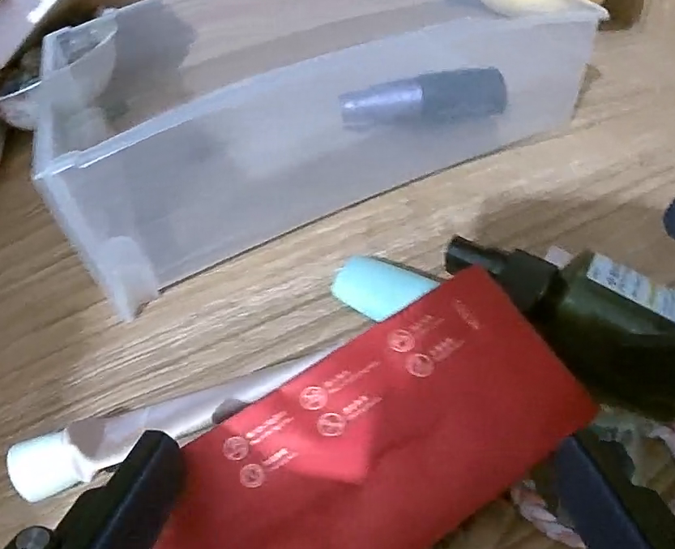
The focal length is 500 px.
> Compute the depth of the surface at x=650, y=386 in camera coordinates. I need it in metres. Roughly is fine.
The camera is 0.11 metres from the surface at x=650, y=386.
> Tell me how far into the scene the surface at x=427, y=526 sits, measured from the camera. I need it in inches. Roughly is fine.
Its depth is about 4 inches.
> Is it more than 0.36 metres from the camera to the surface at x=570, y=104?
No
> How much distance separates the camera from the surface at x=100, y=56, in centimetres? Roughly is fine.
The surface at x=100, y=56 sits about 25 centimetres away.
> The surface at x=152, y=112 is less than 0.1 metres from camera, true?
No
